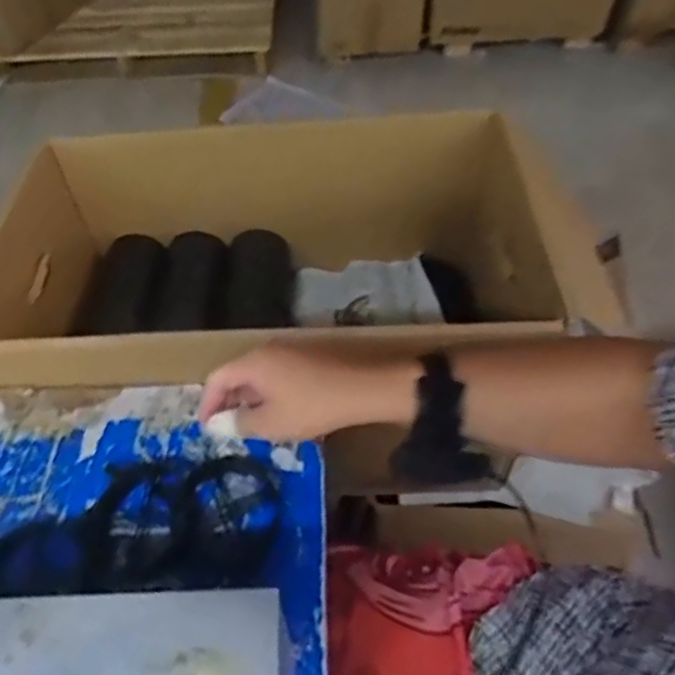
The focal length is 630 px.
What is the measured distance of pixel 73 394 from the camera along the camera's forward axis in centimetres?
68.8

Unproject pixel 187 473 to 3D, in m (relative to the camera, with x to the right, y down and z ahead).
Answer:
(-0.148, 0.131, 0.621)

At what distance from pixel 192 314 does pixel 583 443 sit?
27.90 inches

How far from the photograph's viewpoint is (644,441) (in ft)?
1.519

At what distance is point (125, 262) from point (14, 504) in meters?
0.499

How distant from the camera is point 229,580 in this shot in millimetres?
568

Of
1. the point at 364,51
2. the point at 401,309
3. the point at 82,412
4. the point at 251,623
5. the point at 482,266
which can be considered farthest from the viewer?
the point at 364,51

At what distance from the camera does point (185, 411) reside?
674mm

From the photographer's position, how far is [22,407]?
68.3 cm

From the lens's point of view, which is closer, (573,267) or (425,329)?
(425,329)

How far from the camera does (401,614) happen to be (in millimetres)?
605

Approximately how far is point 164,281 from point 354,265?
32.3cm

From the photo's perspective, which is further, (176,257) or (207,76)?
(207,76)

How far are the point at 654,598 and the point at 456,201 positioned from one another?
0.622m

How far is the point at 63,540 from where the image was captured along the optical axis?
0.571 metres

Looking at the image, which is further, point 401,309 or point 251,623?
point 401,309

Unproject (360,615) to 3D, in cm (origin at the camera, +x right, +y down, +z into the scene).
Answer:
(2.1, 26.4, 62.9)

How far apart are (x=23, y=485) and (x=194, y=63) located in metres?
2.239

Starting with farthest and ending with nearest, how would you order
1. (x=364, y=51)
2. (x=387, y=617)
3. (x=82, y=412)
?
(x=364, y=51) > (x=82, y=412) > (x=387, y=617)

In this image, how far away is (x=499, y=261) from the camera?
85.3cm

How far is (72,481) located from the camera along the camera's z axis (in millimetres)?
629

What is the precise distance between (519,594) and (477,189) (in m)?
0.584

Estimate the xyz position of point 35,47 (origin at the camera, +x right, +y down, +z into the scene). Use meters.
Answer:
(-1.238, -1.191, 2.432)
